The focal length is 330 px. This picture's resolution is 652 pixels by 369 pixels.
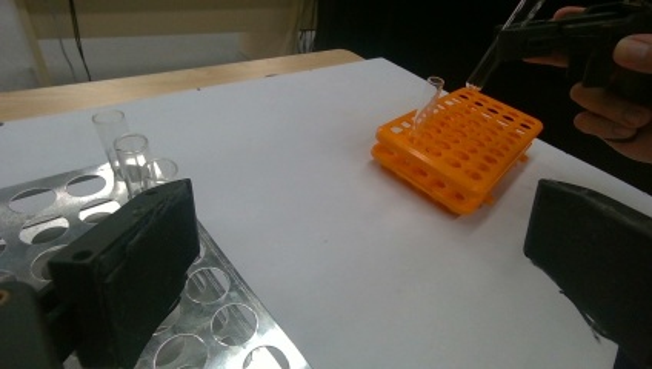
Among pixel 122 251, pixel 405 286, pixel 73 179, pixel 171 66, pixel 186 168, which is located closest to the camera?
pixel 122 251

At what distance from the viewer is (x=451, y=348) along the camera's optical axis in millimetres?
230

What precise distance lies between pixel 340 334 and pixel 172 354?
4.83 inches

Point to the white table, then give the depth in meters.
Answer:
(308, 200), 0.316 meters

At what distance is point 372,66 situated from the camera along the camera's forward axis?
2.069 feet

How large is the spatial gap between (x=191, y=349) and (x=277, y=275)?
0.118 metres

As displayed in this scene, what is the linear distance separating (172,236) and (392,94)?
0.519 meters

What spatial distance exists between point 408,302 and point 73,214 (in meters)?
0.221

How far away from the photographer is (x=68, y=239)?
0.155 meters

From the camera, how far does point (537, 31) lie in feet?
0.828

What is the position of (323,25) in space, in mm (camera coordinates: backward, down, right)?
(-1447, -690, -2)

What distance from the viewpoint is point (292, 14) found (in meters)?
1.796

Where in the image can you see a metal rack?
(46, 208)

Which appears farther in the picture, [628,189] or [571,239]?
[628,189]

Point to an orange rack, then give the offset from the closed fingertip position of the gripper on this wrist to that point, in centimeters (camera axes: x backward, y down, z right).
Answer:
[462, 145], offset (-24.6, -4.8, 13.8)

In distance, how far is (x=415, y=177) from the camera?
1.136ft

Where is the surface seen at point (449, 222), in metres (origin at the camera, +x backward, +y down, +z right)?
(-0.333, 0.039, 0.126)

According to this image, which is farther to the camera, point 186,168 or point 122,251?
point 186,168

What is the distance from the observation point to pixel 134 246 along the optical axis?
0.062 metres

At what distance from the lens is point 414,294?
0.847 feet
